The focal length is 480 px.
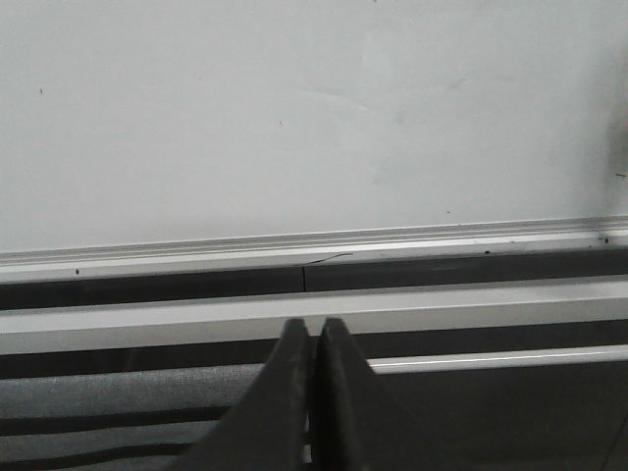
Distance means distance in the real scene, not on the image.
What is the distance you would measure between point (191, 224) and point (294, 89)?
0.091 m

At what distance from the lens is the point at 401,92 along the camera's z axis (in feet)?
0.709

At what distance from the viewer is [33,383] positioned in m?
0.317

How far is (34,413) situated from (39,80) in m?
0.234

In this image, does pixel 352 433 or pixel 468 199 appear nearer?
pixel 352 433

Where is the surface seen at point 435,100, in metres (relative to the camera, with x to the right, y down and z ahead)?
(0.054, -0.052, 0.218)

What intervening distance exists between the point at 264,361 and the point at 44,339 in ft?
0.434

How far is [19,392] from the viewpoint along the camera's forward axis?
0.320 m

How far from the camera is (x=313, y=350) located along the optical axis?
0.097 metres

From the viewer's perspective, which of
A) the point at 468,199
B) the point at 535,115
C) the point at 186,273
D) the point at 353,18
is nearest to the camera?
the point at 353,18

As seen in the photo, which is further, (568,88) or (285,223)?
(285,223)

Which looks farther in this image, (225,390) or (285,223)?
(225,390)

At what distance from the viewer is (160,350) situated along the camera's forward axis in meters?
0.312

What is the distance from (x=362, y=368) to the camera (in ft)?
0.288

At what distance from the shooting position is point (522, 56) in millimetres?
208

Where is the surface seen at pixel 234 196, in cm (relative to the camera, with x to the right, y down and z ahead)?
(-4.1, -1.0, 24.4)

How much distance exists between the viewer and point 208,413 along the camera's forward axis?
1.091 feet

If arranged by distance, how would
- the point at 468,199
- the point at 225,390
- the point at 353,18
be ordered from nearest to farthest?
the point at 353,18, the point at 468,199, the point at 225,390

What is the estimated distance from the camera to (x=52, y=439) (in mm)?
339

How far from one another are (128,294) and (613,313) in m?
0.288

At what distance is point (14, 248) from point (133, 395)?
0.418 ft

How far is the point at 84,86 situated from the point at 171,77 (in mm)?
38

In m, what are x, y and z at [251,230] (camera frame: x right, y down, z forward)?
(-0.033, 0.008, 0.256)
